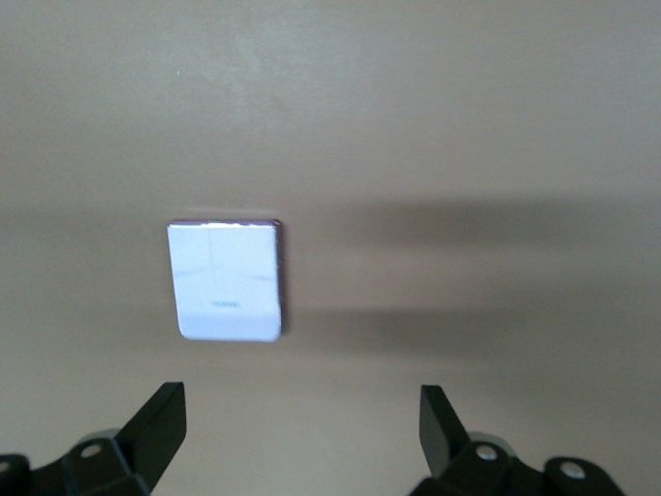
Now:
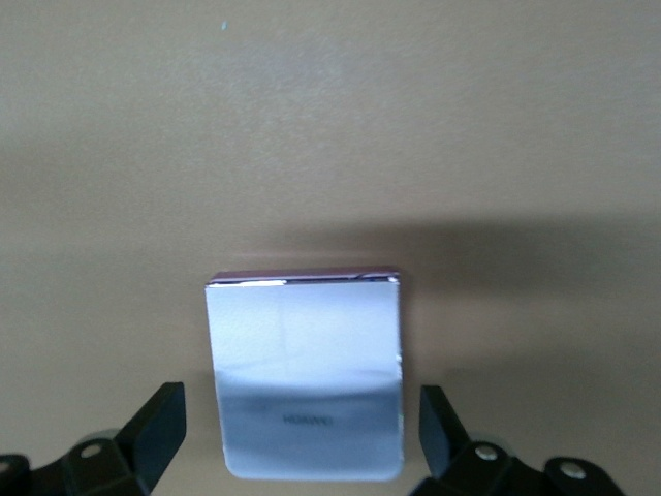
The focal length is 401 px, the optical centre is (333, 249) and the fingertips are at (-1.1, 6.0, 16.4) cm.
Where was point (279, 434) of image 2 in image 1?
[210, 311]
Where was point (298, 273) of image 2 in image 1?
[226, 221]
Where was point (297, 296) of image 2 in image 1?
[218, 235]
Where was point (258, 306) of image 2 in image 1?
[198, 239]
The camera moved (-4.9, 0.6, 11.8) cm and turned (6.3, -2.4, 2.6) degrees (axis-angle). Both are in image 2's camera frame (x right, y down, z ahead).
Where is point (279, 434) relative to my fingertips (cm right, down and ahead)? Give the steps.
Match in image 1: (210, 311)
Lens distortion: small
Without the rotation = (210, 311) rotated by (-6.3, 2.4, -2.6) degrees = (229, 361)
Parallax in y = 361 − 434 = -73 px
Pixels from centre = 361 − 249 = 112 px
Depth = (focal length × move down − pixels from centre × move ahead) ÷ parallax = (401 × 0.6 − 112 × 11.8) ÷ (-73) = (240.6 − 1321.6) ÷ (-73) = -1081 ÷ (-73) = 14.8 cm
Right of the camera = (x − centre x) × depth ÷ focal length = (279 − 333) × 14.8 ÷ 401 = -2.0 cm
Down from the camera = (y − centre y) × depth ÷ focal length = (434 − 249) × 14.8 ÷ 401 = 6.8 cm
Offset = (right, down, depth) − fingertips = (-2.0, 6.8, 14.8) − (-1.1, 6.0, 16.4) = (-0.9, 0.8, -1.6) cm
If I closed now, would that point be between the fingertips? yes
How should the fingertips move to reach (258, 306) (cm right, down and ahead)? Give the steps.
Match in image 1: (198, 239)
Lens distortion: small
Without the rotation = (198, 239) rotated by (-6.3, 2.4, -2.6) degrees = (217, 289)
Parallax in x = 217 − 258 = -41 px
Pixels from centre = 217 − 333 = -116 px
Depth = (focal length × move right − pixels from centre × move ahead) ÷ parallax = (401 × (-4.9) − (-116) × 11.8) ÷ (-41) = (-1964.9 − (-1368.8)) ÷ (-41) = -596.1 ÷ (-41) = 14.5 cm
Right of the camera = (x − centre x) × depth ÷ focal length = (258 − 333) × 14.5 ÷ 401 = -2.7 cm
Down from the camera = (y − centre y) × depth ÷ focal length = (306 − 249) × 14.5 ÷ 401 = 2.1 cm
Offset = (right, down, depth) − fingertips = (-2.7, 2.1, 14.5) − (-1.1, 6.0, 16.4) = (-1.6, -3.9, -1.9) cm
If I closed now, would that point be between the fingertips? no
